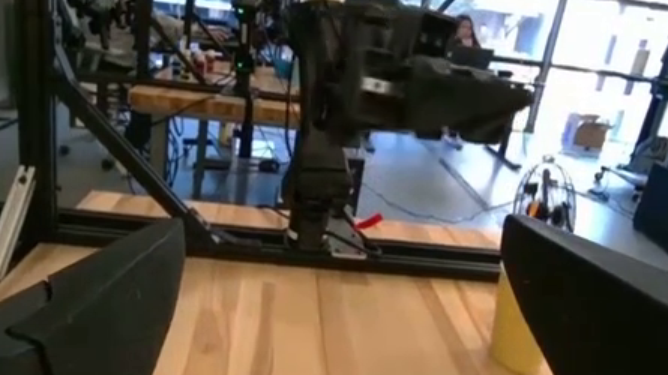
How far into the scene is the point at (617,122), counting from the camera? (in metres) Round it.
4.6 m
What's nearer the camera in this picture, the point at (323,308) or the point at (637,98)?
The point at (323,308)
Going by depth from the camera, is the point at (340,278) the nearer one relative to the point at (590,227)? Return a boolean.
True
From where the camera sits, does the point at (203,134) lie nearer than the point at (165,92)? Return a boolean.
False
